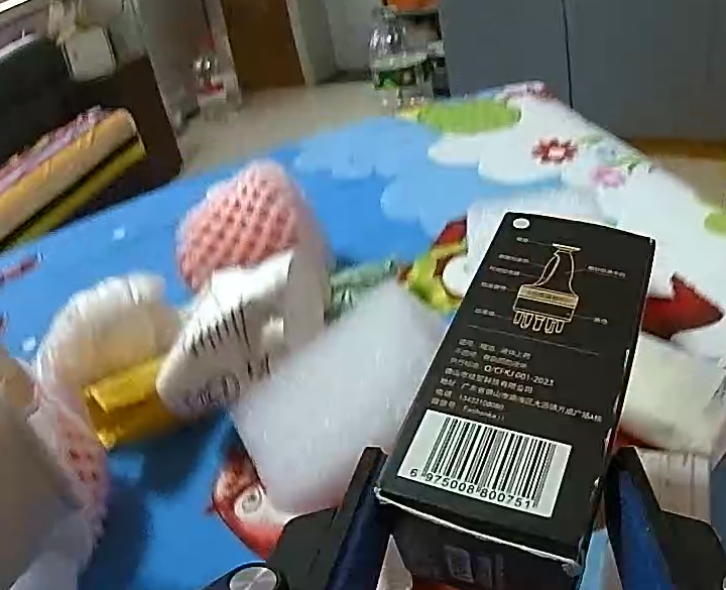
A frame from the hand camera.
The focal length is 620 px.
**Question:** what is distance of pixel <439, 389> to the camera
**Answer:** 11.7cm

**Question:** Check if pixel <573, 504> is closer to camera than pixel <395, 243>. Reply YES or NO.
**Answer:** YES

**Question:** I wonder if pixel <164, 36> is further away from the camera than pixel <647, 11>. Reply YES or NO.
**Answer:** YES

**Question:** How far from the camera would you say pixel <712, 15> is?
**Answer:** 137.8cm

